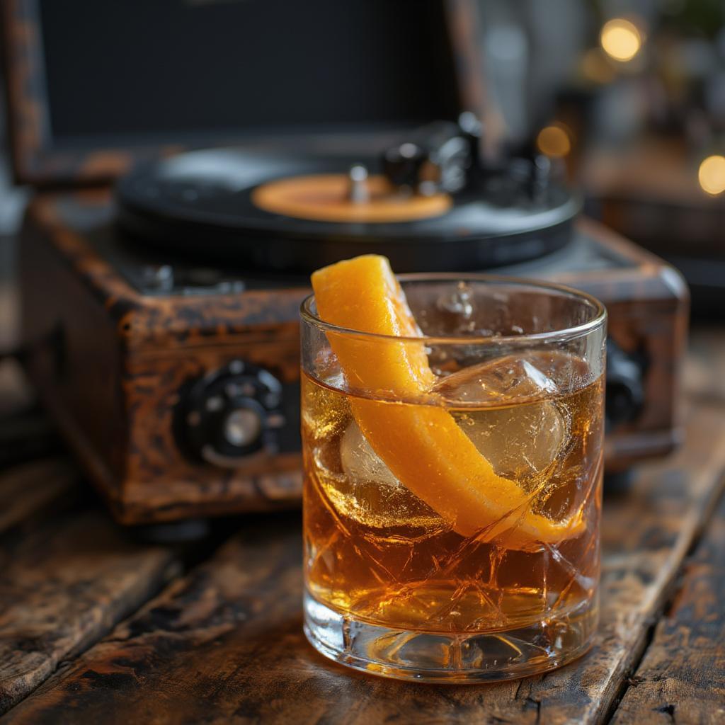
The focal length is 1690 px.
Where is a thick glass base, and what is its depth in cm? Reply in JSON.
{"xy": [450, 646], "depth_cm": 47.3}
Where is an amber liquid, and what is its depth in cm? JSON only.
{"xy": [421, 546], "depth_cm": 46.6}
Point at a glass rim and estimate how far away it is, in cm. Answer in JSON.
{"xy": [476, 339], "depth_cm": 44.5}
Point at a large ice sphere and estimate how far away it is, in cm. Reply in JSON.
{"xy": [510, 416], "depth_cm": 45.8}
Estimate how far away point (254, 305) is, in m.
0.58
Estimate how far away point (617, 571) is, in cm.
56.8
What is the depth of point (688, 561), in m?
0.58
